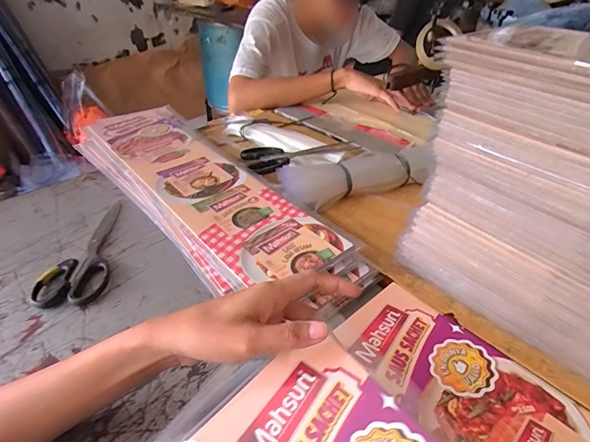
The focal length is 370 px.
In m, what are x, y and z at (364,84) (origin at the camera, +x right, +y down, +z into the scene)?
(0.150, -0.292, 0.796)

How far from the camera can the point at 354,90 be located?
81.7 cm

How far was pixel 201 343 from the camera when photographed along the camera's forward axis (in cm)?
25.0

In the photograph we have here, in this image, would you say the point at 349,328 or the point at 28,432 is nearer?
the point at 28,432

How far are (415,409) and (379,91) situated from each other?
665 millimetres

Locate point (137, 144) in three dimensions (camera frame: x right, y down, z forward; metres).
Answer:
(-0.266, -0.130, 0.642)

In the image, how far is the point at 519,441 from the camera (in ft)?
0.89

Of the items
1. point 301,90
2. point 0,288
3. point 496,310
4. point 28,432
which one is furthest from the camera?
point 301,90

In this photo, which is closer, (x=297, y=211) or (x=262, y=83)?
(x=297, y=211)

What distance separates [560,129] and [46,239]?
1.868 feet

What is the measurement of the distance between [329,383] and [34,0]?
257.5 centimetres

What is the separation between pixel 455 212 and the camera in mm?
359

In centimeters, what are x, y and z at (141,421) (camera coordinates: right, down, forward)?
(-12.3, 16.1, 30.4)

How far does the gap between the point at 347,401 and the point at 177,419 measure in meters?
0.13

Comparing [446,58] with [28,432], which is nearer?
[28,432]

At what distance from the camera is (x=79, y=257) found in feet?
1.49

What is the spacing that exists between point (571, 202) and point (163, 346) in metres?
0.31

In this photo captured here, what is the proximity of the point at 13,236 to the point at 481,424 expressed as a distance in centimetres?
57.5

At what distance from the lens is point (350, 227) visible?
0.49 metres

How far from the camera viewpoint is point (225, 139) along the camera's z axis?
71.4 centimetres

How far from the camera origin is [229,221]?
450mm

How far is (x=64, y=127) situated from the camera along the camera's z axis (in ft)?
7.78

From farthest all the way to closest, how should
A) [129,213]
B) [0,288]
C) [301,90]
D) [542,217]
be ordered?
[301,90], [129,213], [0,288], [542,217]
